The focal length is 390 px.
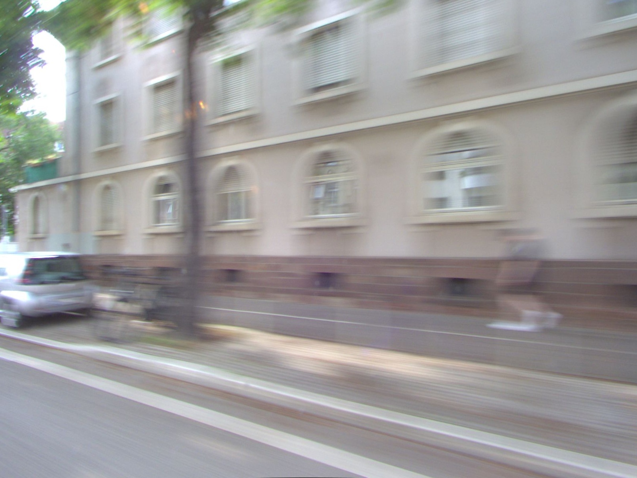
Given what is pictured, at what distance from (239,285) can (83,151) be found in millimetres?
9288

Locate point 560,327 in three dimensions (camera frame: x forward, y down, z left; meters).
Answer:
(7.03, 1.50, -4.26)

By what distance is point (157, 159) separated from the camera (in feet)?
41.6

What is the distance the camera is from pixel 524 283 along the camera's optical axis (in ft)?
21.6

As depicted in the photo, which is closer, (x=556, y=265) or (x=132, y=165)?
(x=556, y=265)

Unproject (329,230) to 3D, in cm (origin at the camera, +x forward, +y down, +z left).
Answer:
(954, -20, -26)

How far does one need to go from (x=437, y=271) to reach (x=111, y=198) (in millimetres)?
12049

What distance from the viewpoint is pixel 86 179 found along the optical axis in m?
14.9

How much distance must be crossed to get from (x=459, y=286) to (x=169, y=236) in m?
8.96

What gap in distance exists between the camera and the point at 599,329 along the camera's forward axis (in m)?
6.78

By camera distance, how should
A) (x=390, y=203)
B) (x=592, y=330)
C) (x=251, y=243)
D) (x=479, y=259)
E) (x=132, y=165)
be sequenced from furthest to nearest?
(x=132, y=165), (x=251, y=243), (x=390, y=203), (x=479, y=259), (x=592, y=330)

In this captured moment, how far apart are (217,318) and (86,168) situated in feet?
35.0

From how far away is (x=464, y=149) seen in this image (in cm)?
812

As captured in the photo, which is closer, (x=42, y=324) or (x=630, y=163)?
(x=630, y=163)

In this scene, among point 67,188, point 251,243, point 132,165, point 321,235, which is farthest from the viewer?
point 67,188

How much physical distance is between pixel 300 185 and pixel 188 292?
490cm

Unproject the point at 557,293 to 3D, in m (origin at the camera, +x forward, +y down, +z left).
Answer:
(7.09, 0.94, -4.24)

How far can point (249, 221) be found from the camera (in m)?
10.8

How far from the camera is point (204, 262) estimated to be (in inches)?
229

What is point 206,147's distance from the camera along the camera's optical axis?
6.06 m

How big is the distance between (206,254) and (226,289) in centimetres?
543

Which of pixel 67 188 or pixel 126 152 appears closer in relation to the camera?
pixel 126 152

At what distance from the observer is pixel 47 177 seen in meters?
16.7
